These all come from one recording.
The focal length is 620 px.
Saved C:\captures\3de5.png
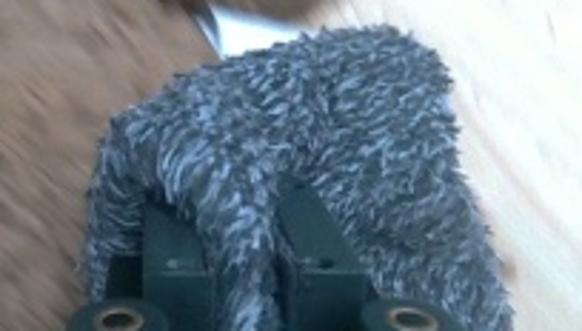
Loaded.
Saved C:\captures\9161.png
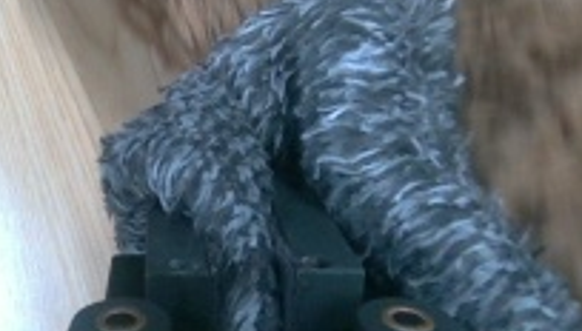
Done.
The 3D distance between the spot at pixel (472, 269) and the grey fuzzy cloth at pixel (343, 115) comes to 3 centimetres.
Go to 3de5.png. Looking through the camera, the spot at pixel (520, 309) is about 24 centimetres away.
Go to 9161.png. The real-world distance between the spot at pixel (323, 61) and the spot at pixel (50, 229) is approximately 10 centimetres.
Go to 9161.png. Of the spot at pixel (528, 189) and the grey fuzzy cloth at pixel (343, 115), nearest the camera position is the grey fuzzy cloth at pixel (343, 115).
